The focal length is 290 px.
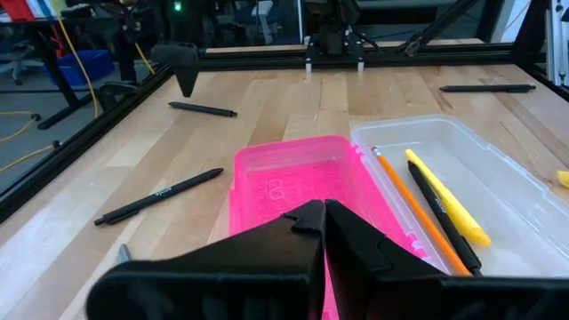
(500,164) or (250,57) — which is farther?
(250,57)

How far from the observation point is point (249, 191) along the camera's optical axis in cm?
31.7

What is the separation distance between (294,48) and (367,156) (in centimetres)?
45.2

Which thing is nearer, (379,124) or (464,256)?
(464,256)

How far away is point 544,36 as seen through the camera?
509mm

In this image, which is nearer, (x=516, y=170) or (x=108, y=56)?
(x=516, y=170)

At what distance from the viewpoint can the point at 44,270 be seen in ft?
0.847

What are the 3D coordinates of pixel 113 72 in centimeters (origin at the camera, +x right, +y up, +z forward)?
(-187.7, 98.0, 308.4)

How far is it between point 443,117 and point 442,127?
1.3cm

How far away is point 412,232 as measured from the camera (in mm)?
233

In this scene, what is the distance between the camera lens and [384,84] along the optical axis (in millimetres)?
522

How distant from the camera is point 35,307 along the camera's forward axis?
0.759 feet

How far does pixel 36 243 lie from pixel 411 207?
0.376 m

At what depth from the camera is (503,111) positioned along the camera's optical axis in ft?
1.382

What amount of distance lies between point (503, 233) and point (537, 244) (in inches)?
0.95

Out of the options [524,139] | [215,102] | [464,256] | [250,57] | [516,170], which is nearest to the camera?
[464,256]

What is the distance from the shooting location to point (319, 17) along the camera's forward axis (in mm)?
573

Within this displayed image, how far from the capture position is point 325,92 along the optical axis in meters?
0.514

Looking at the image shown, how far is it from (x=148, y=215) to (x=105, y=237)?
0.044 metres

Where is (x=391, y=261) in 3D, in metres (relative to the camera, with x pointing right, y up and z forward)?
(0.023, -0.021, 0.062)

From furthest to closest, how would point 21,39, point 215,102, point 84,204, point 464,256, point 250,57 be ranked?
1. point 21,39
2. point 250,57
3. point 215,102
4. point 84,204
5. point 464,256

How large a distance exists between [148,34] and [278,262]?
0.447 m

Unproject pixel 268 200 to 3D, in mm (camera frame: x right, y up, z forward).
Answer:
(-19, -40, 307)
